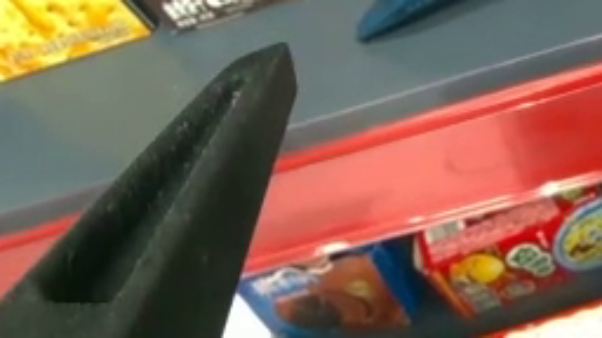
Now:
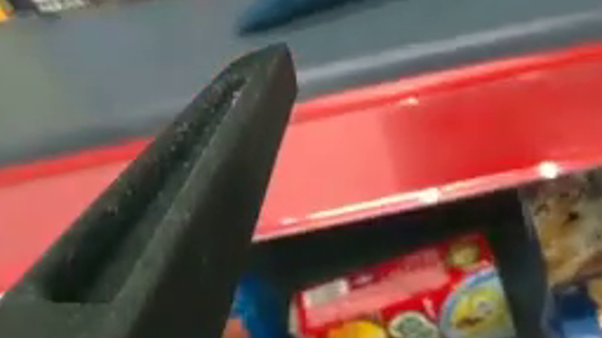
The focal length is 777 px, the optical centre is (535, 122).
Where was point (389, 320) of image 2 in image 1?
[505, 252]
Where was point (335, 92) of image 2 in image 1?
[455, 101]
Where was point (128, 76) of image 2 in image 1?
hidden
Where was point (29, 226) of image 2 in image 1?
hidden
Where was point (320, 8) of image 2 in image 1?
[434, 11]
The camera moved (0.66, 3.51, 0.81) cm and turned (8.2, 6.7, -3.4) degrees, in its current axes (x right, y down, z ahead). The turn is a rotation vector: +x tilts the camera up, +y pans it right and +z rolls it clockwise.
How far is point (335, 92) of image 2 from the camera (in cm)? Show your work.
Match in image 1: (455, 101)
Lens distortion: small
Corrected for the turn = (455, 101) rotated by (-8.2, -6.7, 3.4) degrees = (359, 206)
Shift in y = 206 − 92 = 114 px
Pixels from centre = 206 − 122 = 84 px
Depth = (focal length × move down − pixels from centre × move ahead) ÷ shift = (777 × 3.51 − 84 × 0.81) ÷ 114 = (2727.27 − 68.04) ÷ 114 = 2659.23 ÷ 114 = 23.3 cm
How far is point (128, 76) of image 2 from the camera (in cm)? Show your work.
Match in image 1: hidden, so can't triangulate
Depth ≈ 25.2 cm
